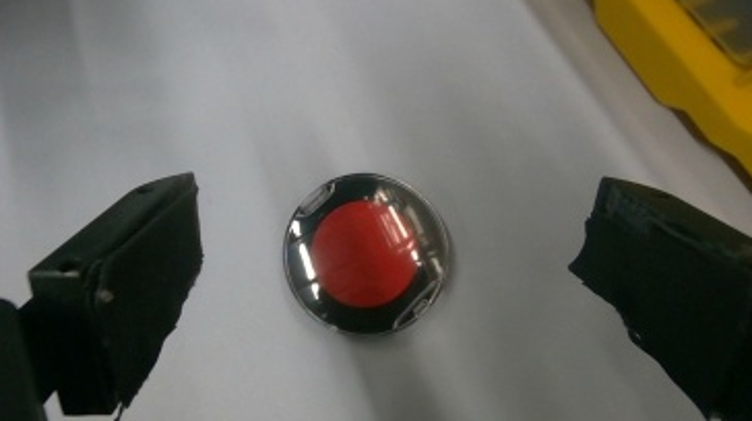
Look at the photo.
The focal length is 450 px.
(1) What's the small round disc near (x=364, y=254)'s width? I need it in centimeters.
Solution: It's about 6.2 cm across.
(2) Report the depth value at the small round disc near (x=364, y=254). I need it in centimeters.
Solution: I'd say 16.7 cm.
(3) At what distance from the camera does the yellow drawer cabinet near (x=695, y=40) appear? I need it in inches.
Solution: Depth: 6.9 in.
